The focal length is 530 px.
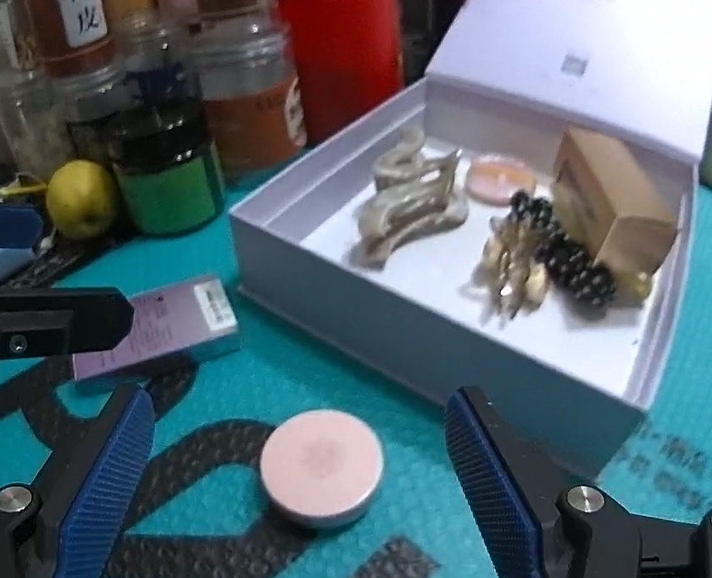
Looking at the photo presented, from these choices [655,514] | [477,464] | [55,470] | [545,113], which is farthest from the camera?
[545,113]

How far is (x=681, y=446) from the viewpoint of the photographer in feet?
0.727

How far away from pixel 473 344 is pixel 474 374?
18 millimetres

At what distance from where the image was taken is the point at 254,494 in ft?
0.709

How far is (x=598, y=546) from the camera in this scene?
6.8cm

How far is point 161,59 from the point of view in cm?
35.0

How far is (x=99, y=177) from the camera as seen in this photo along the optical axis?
1.086ft

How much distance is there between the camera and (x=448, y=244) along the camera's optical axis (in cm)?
33.0

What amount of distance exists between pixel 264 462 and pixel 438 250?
17.5 cm

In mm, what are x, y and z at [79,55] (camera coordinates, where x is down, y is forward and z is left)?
(-161, 302, 190)

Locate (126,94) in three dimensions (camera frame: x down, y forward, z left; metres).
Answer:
(-0.143, 0.342, 0.167)

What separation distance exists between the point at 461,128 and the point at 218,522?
0.333 m

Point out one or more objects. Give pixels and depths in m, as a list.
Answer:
- pink round tin [321,469]: 0.204 m
- open lilac box [448,352]: 0.225 m

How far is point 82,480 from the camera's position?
0.078 metres

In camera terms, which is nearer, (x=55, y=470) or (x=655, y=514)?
(x=55, y=470)

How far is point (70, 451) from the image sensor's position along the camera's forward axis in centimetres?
8.4

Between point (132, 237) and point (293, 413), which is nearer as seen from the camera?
point (293, 413)

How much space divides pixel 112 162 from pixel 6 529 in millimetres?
310
